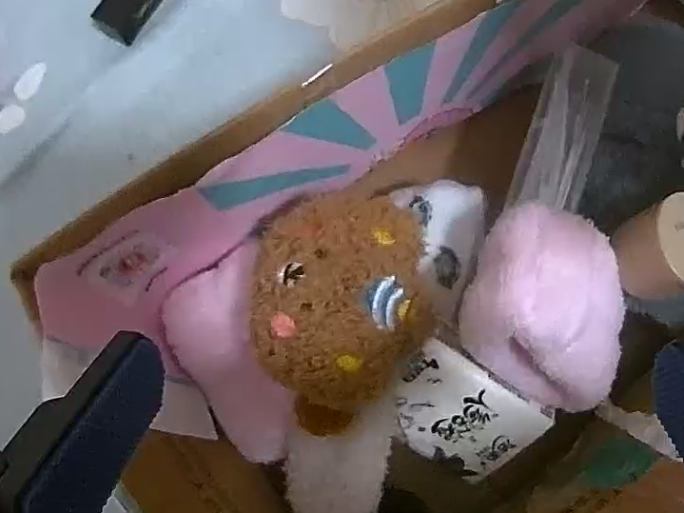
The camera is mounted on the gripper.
Would a coin placed midway between the brown plush toy and the pink plush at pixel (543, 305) be on the left of the pink plush in the photo?
yes

Should the camera swing left or right to bring the pink plush toward the centre of the view?
right

